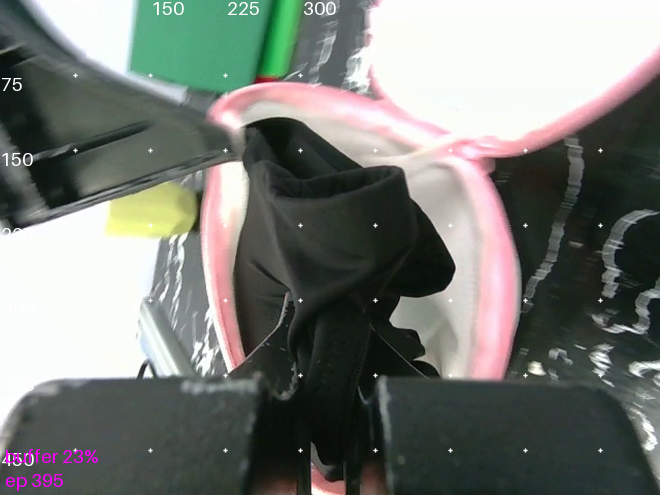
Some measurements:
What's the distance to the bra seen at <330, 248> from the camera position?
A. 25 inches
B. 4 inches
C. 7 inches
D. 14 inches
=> B
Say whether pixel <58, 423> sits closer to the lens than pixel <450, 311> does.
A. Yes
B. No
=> A
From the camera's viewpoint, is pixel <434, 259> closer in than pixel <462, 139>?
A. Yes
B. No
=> A
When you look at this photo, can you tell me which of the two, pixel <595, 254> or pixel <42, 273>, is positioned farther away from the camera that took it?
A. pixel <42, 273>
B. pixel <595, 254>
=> A
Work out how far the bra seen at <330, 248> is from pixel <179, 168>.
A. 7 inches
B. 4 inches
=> B
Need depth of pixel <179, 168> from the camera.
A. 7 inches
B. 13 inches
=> A
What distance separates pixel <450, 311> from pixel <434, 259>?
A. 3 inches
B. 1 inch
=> A
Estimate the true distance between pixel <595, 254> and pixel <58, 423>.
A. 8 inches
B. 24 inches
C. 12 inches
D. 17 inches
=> A
